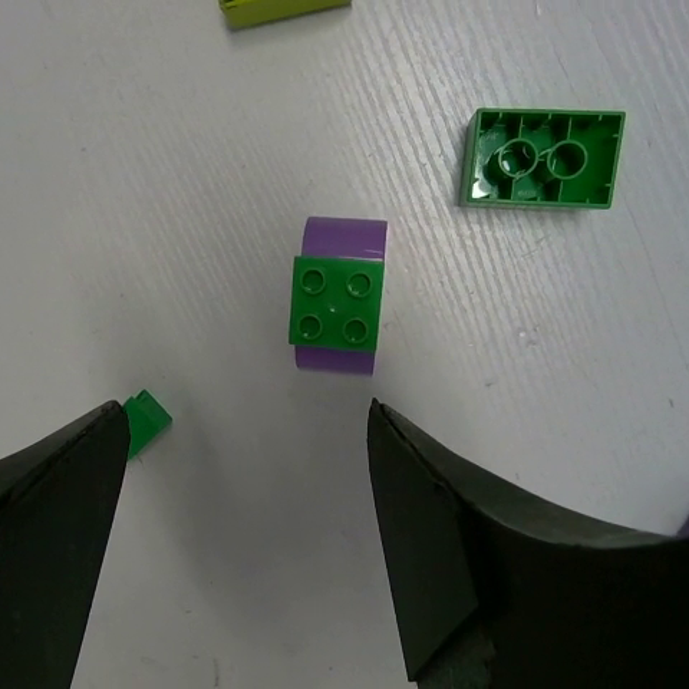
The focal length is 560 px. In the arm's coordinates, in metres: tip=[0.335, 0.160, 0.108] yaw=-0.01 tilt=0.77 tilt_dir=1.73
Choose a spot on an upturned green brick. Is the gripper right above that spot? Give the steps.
Upturned green brick: pixel (543, 160)
Going straight down, the gripper lands at: (291, 362)
Offset right in the picture ≈ 0.090 m
Offset up in the picture ≈ 0.078 m
Picture right, in the arm's axes = (cos(yaw), sin(yaw)) = (cos(-0.01), sin(-0.01)) = (1.000, -0.010)
Picture up, in the arm's axes = (-sin(yaw), cos(yaw)) = (0.010, 1.000)
Move = offset right · picture right + offset up · picture up = 0.090 · (1.000, -0.010) + 0.078 · (0.010, 1.000) = (0.091, 0.077) m
Goal = tip + move = (0.335, 0.160) + (0.091, 0.077) = (0.426, 0.237) m
Length of the move = √(0.091² + 0.077²) = 0.119 m
Lined up (within 0.02 m)? 0.119 ≥ 0.02, so no
